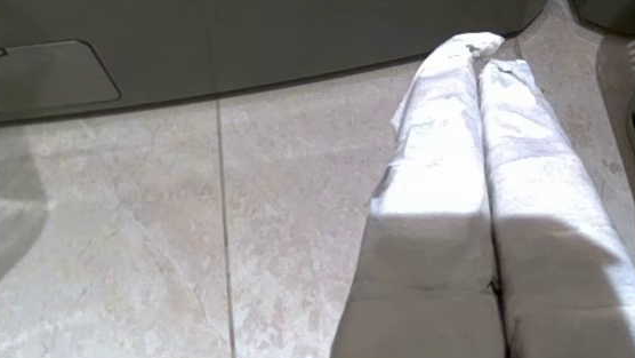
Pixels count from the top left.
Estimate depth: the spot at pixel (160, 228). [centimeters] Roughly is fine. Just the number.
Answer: 75
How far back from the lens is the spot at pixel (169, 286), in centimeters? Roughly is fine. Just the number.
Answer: 73
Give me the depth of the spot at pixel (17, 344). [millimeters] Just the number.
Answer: 722
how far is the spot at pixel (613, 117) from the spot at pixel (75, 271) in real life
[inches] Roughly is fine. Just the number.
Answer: 22
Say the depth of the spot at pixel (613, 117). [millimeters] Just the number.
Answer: 762
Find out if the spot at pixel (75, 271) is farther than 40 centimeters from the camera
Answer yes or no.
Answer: yes
